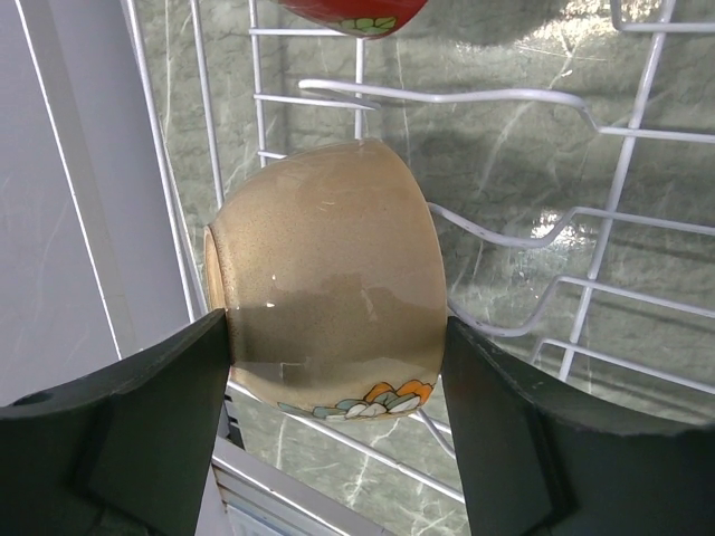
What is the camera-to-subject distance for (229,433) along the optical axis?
1.577 feet

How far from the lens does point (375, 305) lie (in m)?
0.131

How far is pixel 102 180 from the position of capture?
325 mm

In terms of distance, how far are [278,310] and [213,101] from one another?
0.196 m

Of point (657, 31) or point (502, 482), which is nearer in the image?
point (502, 482)

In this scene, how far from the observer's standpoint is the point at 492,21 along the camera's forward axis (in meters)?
0.177

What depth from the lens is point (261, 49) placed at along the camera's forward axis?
0.240 metres

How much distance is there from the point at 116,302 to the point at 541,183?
0.200 metres

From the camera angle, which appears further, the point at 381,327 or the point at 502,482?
the point at 381,327

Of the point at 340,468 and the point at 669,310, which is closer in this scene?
the point at 669,310

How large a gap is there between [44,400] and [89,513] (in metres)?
0.021

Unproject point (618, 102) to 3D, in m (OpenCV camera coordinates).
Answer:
(0.101, -0.065, 0.166)

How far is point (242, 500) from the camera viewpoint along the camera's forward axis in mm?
475

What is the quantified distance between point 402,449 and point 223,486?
0.912 feet

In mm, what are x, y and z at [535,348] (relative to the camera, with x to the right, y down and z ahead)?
(93, 40, 225)

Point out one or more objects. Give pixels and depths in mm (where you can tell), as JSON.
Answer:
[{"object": "dark red bowl", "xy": [349, 13]}, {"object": "tan bowl", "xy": [324, 279], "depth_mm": 130}]

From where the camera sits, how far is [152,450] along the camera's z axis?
8.9 cm

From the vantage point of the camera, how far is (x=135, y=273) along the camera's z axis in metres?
0.360
